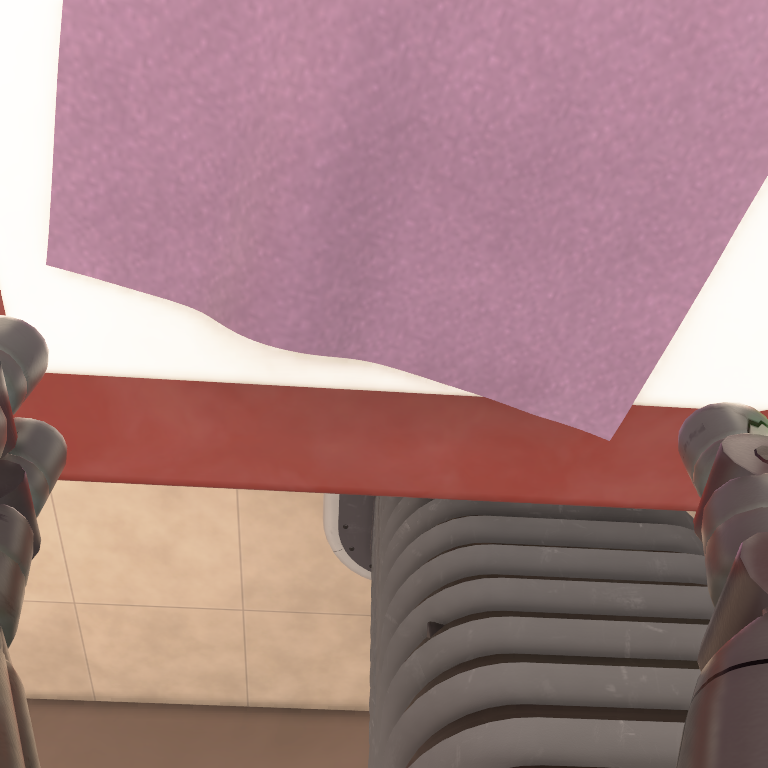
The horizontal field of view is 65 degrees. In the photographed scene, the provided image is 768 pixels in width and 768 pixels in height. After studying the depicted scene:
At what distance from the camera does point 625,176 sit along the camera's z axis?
0.17 m

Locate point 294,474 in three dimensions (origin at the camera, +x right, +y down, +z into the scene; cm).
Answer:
(-4.8, 4.8, 31.9)

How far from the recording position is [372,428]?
1.008 feet

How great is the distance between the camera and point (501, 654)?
38.8 cm

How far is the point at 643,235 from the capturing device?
172 millimetres

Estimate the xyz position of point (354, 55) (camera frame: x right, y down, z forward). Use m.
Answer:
(-0.007, -0.081, 0.147)

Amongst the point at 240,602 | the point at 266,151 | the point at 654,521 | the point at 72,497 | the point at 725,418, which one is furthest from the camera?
the point at 240,602

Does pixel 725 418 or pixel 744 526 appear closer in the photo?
pixel 744 526

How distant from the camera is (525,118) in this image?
0.16 m

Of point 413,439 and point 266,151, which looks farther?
point 413,439

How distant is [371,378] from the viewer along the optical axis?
0.20 meters

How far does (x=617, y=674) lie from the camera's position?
36.7 cm

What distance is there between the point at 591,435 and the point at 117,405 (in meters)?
0.24

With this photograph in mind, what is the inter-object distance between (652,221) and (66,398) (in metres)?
0.27

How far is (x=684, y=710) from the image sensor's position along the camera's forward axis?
1.177 ft

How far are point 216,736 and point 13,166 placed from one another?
1.58 m

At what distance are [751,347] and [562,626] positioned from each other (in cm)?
27.1

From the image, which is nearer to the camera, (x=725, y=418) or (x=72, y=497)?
(x=725, y=418)

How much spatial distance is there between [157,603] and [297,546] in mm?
365

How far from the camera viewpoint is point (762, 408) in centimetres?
20.3

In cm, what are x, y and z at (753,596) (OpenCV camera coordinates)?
(4.7, 2.7, 7.5)

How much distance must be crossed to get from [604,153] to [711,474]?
9.5 cm

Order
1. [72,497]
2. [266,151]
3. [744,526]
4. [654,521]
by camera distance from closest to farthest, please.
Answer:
[744,526], [266,151], [654,521], [72,497]
